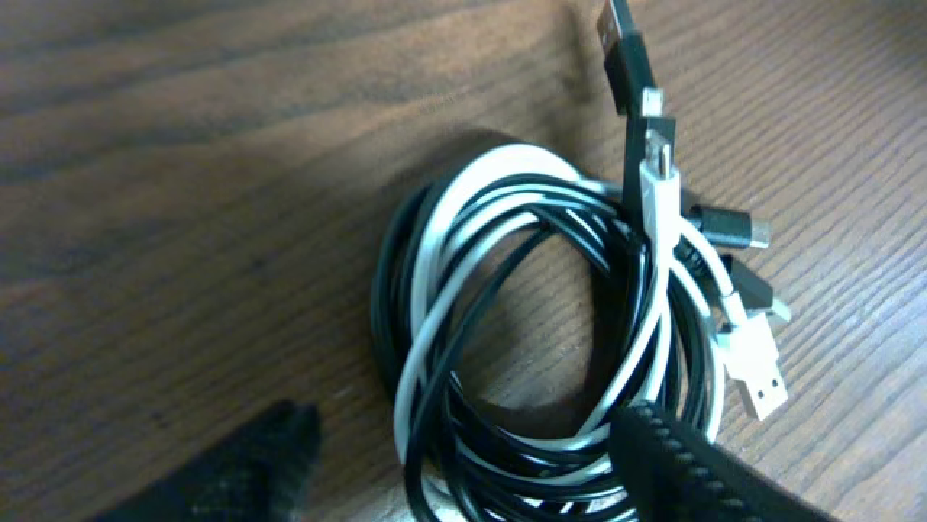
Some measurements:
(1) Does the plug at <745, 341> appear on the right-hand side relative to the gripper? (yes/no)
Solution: yes
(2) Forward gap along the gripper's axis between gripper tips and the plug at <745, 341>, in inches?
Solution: 1.2in
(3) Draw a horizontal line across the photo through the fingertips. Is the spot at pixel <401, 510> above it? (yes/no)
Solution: no
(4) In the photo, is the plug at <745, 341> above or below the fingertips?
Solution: above
